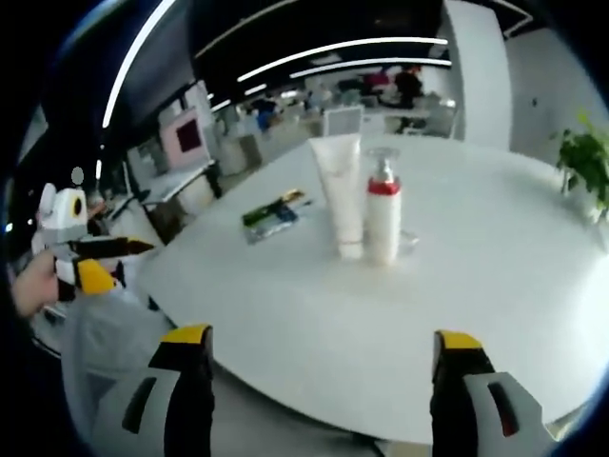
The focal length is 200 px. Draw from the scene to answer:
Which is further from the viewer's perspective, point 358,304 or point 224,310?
point 224,310

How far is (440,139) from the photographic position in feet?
2.623

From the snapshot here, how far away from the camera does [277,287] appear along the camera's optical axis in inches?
11.90

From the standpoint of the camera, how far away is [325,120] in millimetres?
1592

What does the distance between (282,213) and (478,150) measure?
2.972 feet

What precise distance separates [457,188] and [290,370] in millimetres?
530

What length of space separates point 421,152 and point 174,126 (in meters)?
1.015

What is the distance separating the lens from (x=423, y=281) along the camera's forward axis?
9.91 inches

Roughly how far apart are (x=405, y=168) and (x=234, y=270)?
547 mm

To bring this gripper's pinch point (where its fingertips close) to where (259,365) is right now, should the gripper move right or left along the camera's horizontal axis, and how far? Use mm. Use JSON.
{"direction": "left", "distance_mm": 82}

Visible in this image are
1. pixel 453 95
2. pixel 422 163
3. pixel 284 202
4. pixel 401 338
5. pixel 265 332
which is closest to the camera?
pixel 401 338

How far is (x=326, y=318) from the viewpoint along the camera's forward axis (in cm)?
24.4

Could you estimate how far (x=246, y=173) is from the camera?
320.4cm

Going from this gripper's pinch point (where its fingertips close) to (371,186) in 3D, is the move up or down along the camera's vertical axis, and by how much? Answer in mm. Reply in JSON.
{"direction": "up", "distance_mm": 117}

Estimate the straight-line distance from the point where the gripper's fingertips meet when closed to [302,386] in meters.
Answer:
0.122

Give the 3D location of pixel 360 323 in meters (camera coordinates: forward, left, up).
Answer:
(0.228, -0.053, -0.104)

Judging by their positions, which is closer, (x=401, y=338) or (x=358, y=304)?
(x=401, y=338)

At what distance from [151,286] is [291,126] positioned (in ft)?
8.797

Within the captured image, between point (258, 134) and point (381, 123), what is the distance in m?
1.811

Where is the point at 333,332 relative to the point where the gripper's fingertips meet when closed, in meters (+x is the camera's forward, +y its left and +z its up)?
(0.098, -0.009, -0.060)

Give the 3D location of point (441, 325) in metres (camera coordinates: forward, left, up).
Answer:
(0.195, -0.151, -0.106)

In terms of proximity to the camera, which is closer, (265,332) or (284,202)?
(265,332)

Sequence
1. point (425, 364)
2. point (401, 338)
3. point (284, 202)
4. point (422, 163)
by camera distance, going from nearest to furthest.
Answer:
point (425, 364), point (401, 338), point (284, 202), point (422, 163)

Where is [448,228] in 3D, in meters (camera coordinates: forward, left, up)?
(0.319, -0.246, 0.019)

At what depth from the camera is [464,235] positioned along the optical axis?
295 mm

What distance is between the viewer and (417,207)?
0.388 metres

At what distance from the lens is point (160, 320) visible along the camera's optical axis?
0.275m
